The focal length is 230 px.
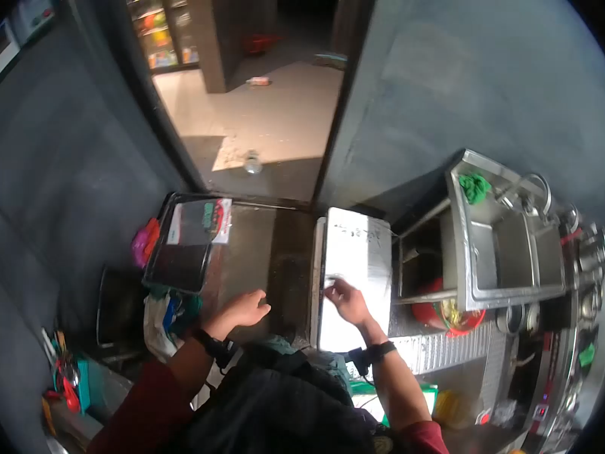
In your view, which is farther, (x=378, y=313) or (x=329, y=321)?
(x=378, y=313)

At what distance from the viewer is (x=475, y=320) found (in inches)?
42.17

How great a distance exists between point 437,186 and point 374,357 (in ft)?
3.19

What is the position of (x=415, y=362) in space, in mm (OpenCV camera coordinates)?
(807, 943, 1288)

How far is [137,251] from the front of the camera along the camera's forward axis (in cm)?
106.6

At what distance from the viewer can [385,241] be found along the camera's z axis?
122.3 centimetres

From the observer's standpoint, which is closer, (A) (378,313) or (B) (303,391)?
(B) (303,391)

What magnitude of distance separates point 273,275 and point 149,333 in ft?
2.75

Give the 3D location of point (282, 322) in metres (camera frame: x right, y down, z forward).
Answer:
(-0.113, 0.566, 1.294)

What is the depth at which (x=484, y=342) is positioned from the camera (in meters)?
1.33

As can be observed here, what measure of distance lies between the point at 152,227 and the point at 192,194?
1.078ft

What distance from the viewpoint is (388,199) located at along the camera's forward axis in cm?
124.5

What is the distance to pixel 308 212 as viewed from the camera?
154.9cm

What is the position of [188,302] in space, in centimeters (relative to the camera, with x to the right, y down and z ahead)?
(-64.7, 43.1, 116.0)

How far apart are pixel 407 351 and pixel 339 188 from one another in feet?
3.91

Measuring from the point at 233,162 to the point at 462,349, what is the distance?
2464 mm

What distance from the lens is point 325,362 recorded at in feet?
2.46

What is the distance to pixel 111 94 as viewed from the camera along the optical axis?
68.3cm

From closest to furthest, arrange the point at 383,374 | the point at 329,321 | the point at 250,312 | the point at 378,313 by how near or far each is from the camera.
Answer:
the point at 383,374 → the point at 250,312 → the point at 329,321 → the point at 378,313

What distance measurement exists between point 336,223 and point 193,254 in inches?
31.38

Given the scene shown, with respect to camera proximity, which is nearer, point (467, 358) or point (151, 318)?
point (151, 318)

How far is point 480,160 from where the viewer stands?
2.447 feet

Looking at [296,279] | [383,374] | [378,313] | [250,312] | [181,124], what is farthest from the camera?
[181,124]
